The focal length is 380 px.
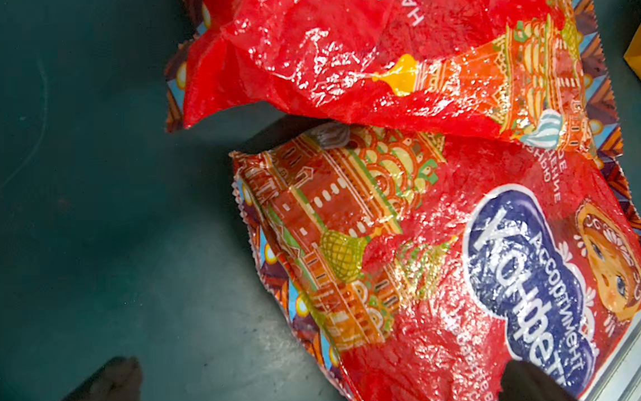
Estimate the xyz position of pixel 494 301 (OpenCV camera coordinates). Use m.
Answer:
(0.080, 0.043, 0.177)

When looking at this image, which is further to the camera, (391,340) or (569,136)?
(569,136)

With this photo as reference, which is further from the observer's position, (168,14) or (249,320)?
(249,320)

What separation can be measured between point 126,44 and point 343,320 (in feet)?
0.48

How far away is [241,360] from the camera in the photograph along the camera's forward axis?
0.19 m

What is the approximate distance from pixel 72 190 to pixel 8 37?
0.06 meters

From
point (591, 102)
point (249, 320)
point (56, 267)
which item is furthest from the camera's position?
point (591, 102)

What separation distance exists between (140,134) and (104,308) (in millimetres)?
70

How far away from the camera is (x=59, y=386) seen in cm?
15.8

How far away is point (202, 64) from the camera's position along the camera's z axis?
0.12 meters

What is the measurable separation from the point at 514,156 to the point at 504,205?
0.03 metres

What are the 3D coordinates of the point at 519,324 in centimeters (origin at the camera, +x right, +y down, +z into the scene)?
(9.4, 5.5, 18.4)

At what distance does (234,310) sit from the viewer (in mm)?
185

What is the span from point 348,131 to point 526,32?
9.7 cm

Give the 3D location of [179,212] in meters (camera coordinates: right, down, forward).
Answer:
(-0.064, 0.005, 0.171)

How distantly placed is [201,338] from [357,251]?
0.272ft

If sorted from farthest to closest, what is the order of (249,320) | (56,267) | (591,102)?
(591,102)
(249,320)
(56,267)

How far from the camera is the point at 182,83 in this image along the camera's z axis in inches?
5.01

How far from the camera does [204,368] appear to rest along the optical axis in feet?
0.59

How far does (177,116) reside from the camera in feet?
0.43

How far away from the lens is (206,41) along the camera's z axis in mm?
120

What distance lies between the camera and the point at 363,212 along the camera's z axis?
0.524 ft
